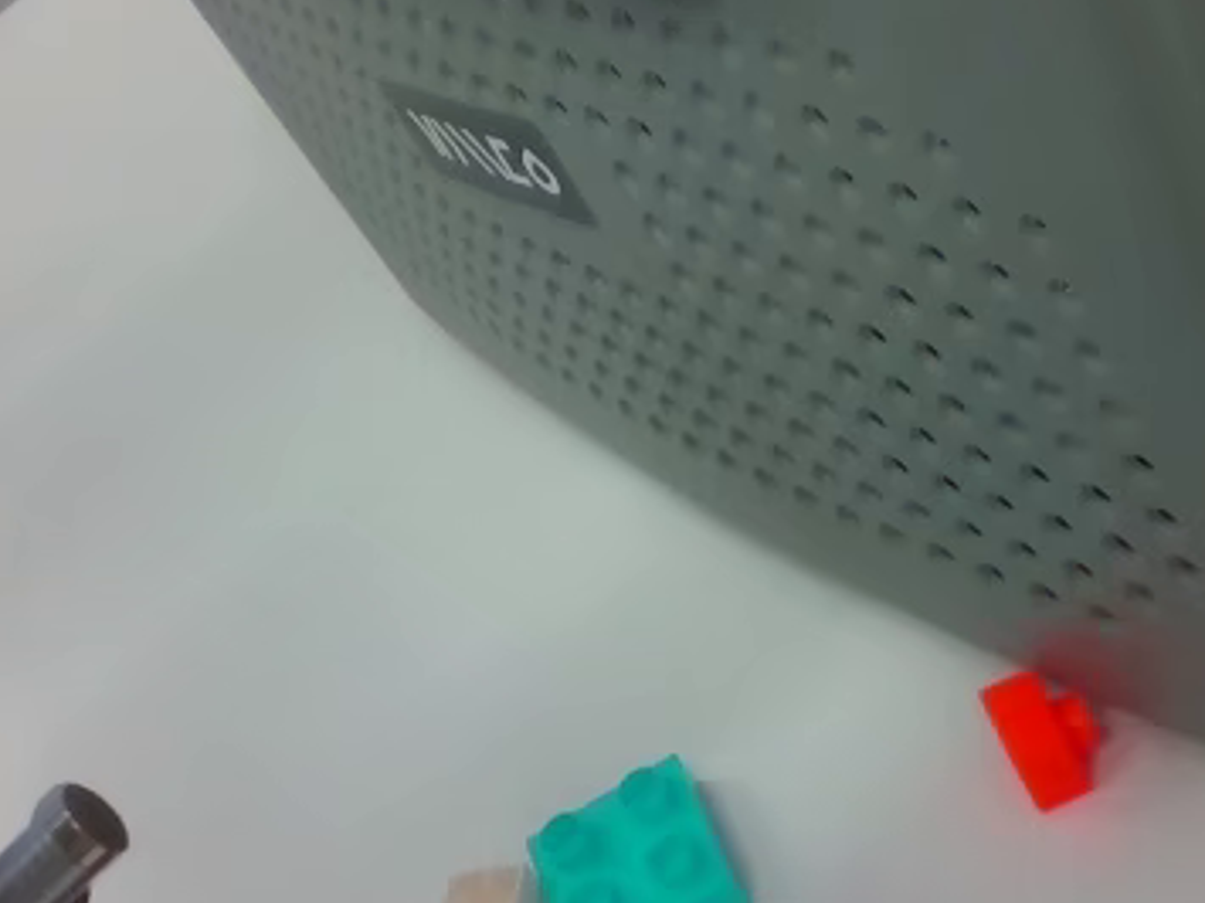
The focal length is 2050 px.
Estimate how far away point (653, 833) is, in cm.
35.3
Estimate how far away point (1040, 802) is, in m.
0.327
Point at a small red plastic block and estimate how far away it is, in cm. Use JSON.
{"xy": [1050, 734], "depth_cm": 32.4}
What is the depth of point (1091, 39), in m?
0.198
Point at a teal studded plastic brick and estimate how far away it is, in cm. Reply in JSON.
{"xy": [636, 870], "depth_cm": 34.9}
